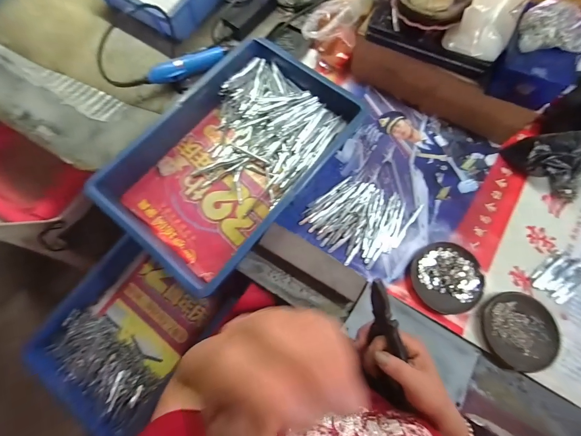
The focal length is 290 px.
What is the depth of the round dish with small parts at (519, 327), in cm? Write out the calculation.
Edges: (481, 332), (559, 332)
Actual size across the view ≈ 12.3 cm
Size in the image = 559 - 481 = 78 px
Distance from the camera = focal length × actual size / size in the image = 290 × 12.3 / 78 = 45.7 cm
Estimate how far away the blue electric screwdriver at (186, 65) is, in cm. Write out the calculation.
Edges: (146, 79), (227, 52)
Actual size across the view ≈ 18.1 cm
Size in the image = √((227 - 146)² + (79 - 52)²) = 85 px
Distance from the camera = focal length × actual size / size in the image = 290 × 18.1 / 85 = 61.8 cm
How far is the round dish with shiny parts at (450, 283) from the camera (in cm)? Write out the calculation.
Edges: (409, 278), (484, 278)
Actual size across the view ≈ 12.5 cm
Size in the image = 484 - 409 = 75 px
Distance from the camera = focal length × actual size / size in the image = 290 × 12.5 / 75 = 48.3 cm
